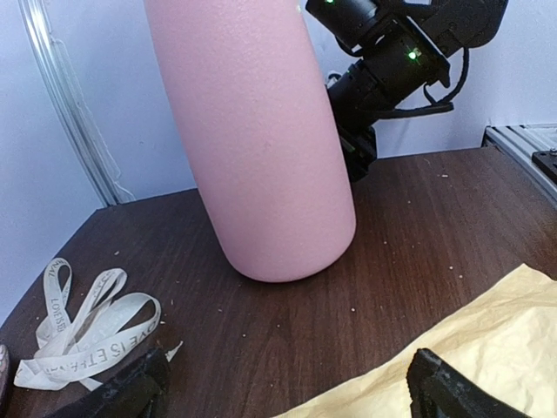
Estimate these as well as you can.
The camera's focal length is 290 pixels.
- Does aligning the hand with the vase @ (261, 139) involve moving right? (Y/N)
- N
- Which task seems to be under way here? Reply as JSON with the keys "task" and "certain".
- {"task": "robotic manipulation of items on a table", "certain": false}
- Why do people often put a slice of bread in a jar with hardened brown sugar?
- The sugar takes up moisture from the bread and becomes soft again.
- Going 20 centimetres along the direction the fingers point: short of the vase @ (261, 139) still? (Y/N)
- N
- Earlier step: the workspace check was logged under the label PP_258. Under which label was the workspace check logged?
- The workspace check was logged under the label PP_258.
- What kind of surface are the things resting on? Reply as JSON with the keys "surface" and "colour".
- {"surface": "wood-look tabletop", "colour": "dark brown"}
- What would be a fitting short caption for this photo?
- Pink cylinder beside a robot arm
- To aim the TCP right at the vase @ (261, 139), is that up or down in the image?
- Up
